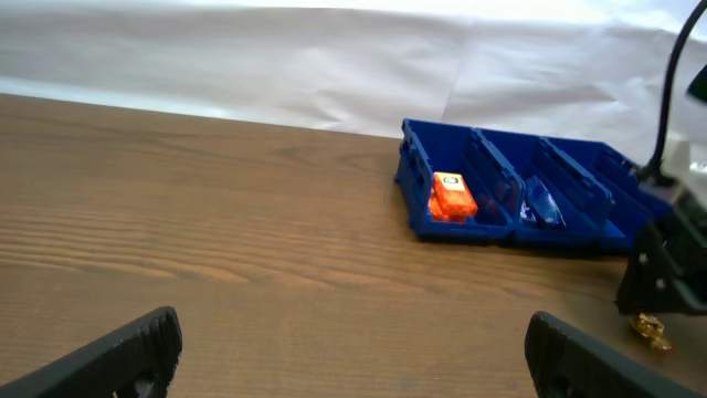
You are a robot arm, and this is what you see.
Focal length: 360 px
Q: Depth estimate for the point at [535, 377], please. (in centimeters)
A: 8.9 cm, roughly.
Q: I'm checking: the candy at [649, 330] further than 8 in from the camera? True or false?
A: true
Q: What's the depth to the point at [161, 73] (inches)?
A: Maybe 22.4 in.
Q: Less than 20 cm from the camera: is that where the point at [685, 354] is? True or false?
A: false
